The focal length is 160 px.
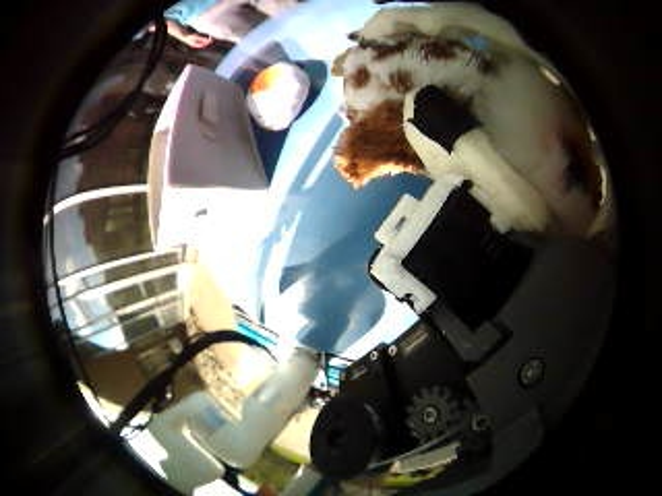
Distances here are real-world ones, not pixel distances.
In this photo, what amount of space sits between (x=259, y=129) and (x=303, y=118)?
10.0 centimetres

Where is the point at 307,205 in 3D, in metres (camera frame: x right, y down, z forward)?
(-0.034, -0.057, 0.225)

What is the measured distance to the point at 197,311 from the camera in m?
2.65

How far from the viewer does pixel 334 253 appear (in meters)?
0.22

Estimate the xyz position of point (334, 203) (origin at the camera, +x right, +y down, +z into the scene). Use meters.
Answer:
(0.005, -0.055, 0.207)

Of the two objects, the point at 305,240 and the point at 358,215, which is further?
the point at 305,240

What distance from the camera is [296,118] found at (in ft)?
0.67

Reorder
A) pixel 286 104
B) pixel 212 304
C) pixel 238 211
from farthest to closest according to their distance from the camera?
pixel 212 304, pixel 238 211, pixel 286 104

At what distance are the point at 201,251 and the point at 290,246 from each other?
37.3 cm

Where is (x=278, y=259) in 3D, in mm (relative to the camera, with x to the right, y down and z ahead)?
(-92, 26, 269)

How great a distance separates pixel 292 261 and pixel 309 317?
0.348 ft

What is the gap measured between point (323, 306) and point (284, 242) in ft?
0.41

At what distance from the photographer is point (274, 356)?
0.39 m

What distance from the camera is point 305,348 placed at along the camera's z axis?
0.34m

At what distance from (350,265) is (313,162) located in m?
0.16

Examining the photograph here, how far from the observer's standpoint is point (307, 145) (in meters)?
0.21

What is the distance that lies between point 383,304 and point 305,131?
0.912 ft

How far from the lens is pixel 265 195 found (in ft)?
0.83

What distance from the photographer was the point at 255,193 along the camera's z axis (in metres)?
0.23

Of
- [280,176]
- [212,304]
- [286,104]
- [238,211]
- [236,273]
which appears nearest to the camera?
[286,104]

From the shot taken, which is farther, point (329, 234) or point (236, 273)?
point (236, 273)

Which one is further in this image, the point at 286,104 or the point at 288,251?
the point at 288,251

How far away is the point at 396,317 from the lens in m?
0.20
